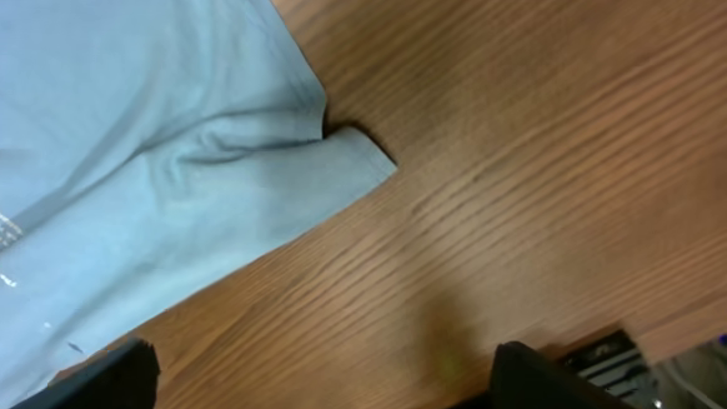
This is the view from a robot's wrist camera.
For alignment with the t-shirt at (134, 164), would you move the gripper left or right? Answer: left
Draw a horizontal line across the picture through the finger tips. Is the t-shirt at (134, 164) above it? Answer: yes
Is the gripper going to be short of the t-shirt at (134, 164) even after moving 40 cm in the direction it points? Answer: no
